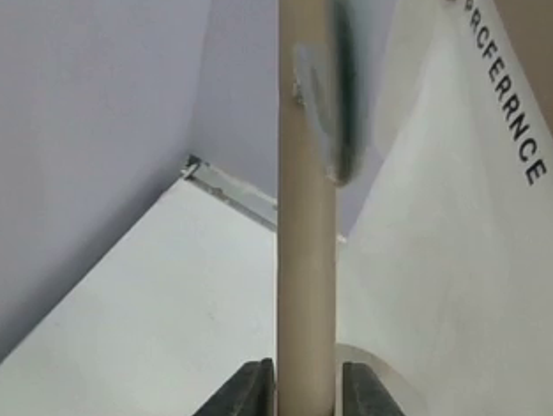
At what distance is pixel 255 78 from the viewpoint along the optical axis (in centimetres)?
72.6

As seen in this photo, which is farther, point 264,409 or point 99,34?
point 99,34

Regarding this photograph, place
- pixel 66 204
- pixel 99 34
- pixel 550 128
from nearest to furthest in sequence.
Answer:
pixel 550 128 < pixel 99 34 < pixel 66 204

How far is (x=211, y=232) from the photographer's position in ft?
2.481

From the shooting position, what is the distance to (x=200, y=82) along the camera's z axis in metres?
0.758

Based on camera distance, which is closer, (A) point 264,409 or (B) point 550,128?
(A) point 264,409

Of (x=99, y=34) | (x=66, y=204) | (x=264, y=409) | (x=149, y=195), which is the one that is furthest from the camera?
(x=149, y=195)

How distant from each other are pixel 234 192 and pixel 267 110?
113 mm

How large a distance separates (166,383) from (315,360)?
0.533 meters

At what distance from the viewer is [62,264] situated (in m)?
0.680

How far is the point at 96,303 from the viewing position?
670 mm

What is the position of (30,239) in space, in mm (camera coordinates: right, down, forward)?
(-208, 29, 606)

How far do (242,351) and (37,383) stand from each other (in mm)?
187

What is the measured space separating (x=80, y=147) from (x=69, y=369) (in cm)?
19.5

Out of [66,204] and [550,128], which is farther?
[66,204]

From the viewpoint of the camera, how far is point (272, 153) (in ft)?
2.558

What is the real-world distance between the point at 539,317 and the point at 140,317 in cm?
51.3

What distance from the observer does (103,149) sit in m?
0.642

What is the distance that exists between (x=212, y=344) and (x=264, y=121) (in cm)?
24.4

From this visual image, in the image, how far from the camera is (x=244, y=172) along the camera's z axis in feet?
2.680

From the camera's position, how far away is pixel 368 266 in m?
0.307

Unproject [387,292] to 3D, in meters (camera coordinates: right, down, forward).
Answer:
(0.048, 0.036, 0.292)

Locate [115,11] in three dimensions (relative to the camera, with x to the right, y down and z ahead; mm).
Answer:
(-119, -145, 552)
